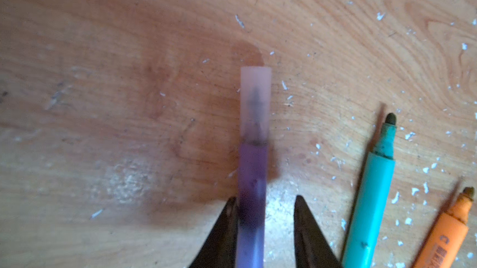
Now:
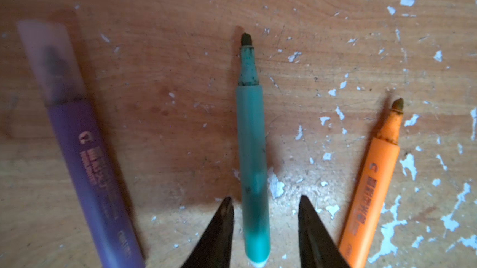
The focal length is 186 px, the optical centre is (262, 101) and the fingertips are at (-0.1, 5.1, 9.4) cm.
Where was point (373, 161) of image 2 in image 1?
[444, 234]
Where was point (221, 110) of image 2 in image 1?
[349, 167]
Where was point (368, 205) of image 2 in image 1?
out of view
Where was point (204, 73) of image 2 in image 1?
[346, 134]
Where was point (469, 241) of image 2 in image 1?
out of view
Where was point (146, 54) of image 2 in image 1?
[310, 107]
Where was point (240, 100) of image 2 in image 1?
[381, 169]
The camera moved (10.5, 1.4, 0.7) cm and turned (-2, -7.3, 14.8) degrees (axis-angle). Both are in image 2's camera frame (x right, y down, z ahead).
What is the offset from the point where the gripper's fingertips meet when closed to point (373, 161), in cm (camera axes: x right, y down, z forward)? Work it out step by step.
Match in image 1: (444, 234)
Lens distortion: small
Corrected for the turn = (444, 234) rotated by (2, 7.3, -14.8) degrees = (526, 184)
Parallax in x = 526 - 373 = 153 px
Pixels from centre = 526 - 262 = 264 px
Depth = (focal length * move right - pixels from centre * move ahead) / parallax = (186 * 10.5 - 264 * 0.7) / 153 = (1953 - 184.8) / 153 = 1768.2 / 153 = 11.6 cm
Right of the camera ~ 7.0 cm
Down from the camera ~ 3.5 cm
Offset = (right, down, depth) - fingertips = (7.0, 3.5, 11.6) - (-0.1, 5.1, 9.4) = (7.1, -1.6, 2.2) cm
Between the fingers? no
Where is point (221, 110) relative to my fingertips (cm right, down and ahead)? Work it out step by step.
Match in image 1: (349, 167)
Lens distortion: small
Corrected for the turn = (349, 167) rotated by (2, 7.3, -14.8) degrees = (393, 136)
Parallax in x = 393 - 221 = 172 px
Pixels from centre = 393 - 262 = 131 px
Depth = (focal length * move right - pixels from centre * move ahead) / parallax = (186 * 10.5 - 131 * 0.7) / 172 = (1953 - 91.7) / 172 = 1861.3 / 172 = 10.8 cm
Right of the camera = (x - centre x) * depth / focal length = (221 - 262) * 10.8 / 186 = -2.4 cm
Down from the camera = (y - centre y) * depth / focal length = (110 - 101) * 10.8 / 186 = 0.5 cm
Offset = (right, down, depth) - fingertips = (-2.4, 0.5, 10.8) - (-0.1, 5.1, 9.4) = (-2.3, -4.6, 1.4) cm
Between the fingers? no
